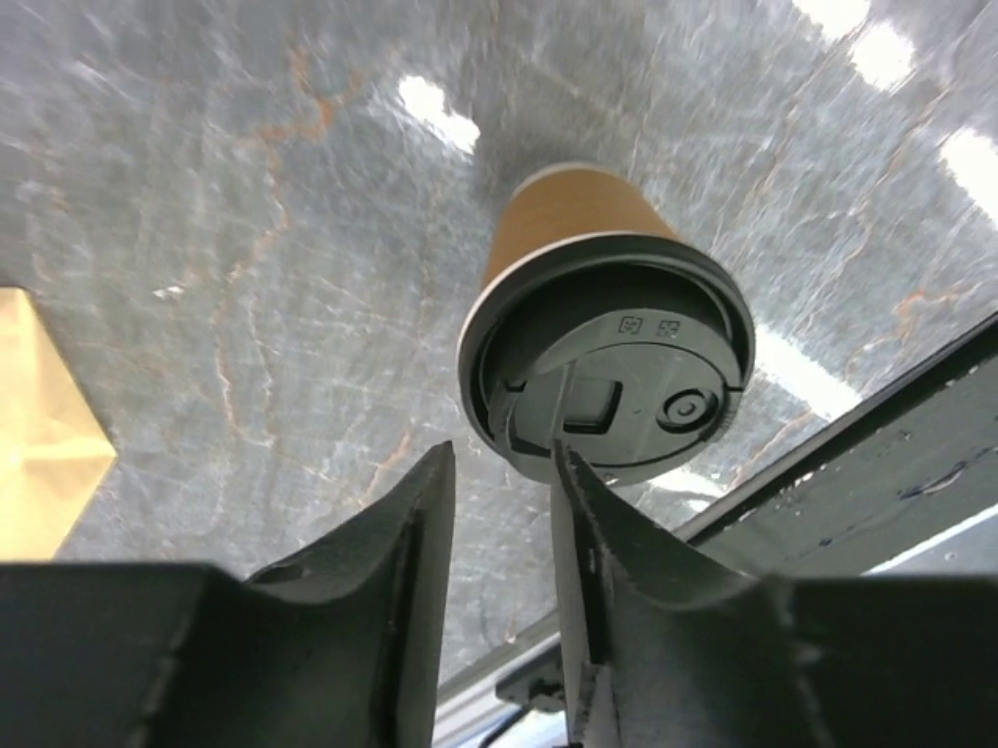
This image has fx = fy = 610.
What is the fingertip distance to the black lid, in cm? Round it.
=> I'd put it at 4 centimetres.
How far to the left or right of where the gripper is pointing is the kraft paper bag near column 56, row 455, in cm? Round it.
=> Close to 21 centimetres left.
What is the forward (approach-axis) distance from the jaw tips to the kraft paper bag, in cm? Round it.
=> About 7 centimetres along the axis.
